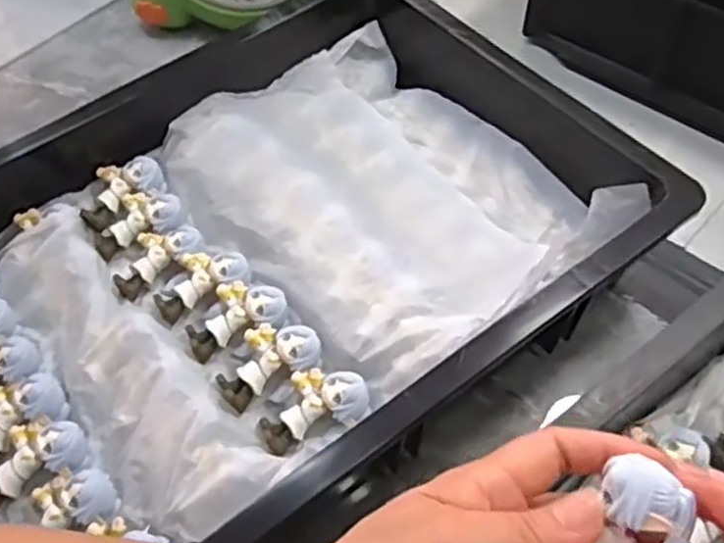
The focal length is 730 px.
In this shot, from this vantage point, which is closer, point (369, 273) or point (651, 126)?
point (369, 273)

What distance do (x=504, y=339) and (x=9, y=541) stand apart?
0.803 feet

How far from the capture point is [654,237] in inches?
16.52

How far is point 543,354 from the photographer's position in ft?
1.565

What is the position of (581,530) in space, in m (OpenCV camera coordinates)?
(0.072, 0.086, 0.249)

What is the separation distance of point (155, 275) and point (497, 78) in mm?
285

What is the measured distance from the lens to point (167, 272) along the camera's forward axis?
0.467m

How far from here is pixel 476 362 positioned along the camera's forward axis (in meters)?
0.372

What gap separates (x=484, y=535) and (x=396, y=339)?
0.184 metres

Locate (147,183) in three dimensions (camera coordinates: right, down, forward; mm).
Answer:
(-148, -61, 492)

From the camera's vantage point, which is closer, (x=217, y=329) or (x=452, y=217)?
(x=217, y=329)

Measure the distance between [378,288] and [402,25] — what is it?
24.4cm

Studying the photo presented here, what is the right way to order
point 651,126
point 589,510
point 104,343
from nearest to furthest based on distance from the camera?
point 589,510
point 104,343
point 651,126

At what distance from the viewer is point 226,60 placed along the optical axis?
1.710ft

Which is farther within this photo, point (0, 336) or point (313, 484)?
point (0, 336)

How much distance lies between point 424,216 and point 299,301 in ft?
0.362

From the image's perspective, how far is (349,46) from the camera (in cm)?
56.5

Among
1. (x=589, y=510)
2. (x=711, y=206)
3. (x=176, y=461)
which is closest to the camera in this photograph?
(x=589, y=510)

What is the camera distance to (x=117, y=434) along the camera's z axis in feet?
1.329

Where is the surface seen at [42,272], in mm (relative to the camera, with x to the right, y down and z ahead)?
(-209, 1, 460)

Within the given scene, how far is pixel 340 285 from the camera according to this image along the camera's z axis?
43.6 centimetres

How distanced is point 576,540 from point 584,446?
0.036 meters

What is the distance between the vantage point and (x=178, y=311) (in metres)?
0.439
